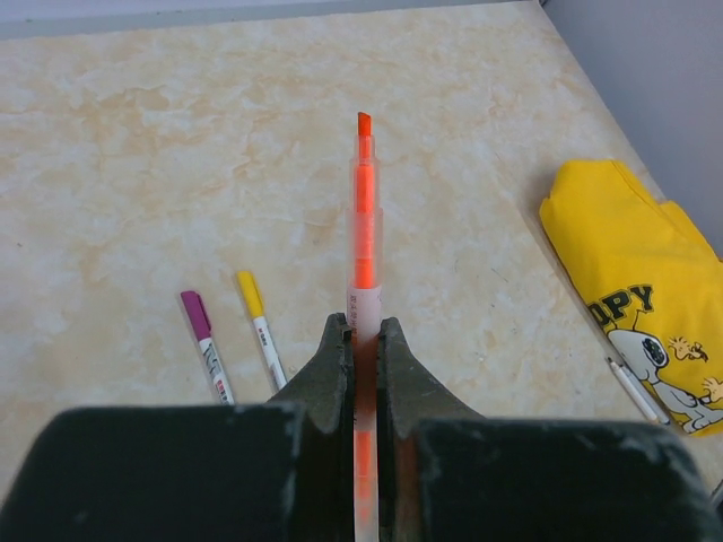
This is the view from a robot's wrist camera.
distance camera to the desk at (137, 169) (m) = 0.380
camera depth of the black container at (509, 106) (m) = not in the image
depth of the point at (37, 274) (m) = 0.325
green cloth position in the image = not in the image
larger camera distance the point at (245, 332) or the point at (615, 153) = point at (615, 153)
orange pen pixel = (364, 216)
